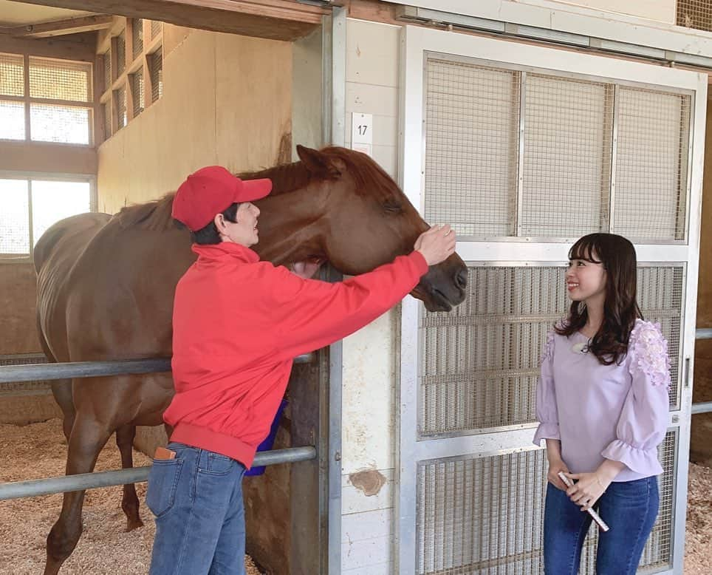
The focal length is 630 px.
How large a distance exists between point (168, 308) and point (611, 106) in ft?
5.56

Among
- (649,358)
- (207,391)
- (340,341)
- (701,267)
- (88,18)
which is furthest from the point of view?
(88,18)

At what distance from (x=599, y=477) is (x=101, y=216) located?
317 cm

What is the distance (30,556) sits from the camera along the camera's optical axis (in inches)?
106

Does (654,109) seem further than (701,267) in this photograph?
No

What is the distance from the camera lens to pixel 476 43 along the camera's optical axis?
201cm

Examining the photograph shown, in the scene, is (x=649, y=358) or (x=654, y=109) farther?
(x=654, y=109)

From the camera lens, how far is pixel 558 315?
7.42ft

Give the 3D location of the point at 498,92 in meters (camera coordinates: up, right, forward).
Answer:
(0.65, 0.47, 2.10)

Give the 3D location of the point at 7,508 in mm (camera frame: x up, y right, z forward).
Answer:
(-1127, -1774, 3205)

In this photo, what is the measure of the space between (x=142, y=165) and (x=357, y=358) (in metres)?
3.34

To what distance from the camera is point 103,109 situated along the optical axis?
7.73 meters

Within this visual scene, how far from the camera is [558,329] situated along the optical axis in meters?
1.72

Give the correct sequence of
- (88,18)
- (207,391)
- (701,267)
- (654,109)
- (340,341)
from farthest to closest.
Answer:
1. (88,18)
2. (701,267)
3. (654,109)
4. (340,341)
5. (207,391)

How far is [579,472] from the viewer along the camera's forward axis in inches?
64.2

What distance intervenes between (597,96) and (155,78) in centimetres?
349

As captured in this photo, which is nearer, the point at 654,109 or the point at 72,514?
the point at 72,514

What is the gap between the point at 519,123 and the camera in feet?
6.97

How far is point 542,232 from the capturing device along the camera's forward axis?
2.21m

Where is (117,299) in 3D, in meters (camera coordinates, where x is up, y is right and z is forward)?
(-0.04, -0.74, 1.96)

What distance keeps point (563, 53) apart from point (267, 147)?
3.57ft

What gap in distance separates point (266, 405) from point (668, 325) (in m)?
1.81

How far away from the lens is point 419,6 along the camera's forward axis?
192 cm
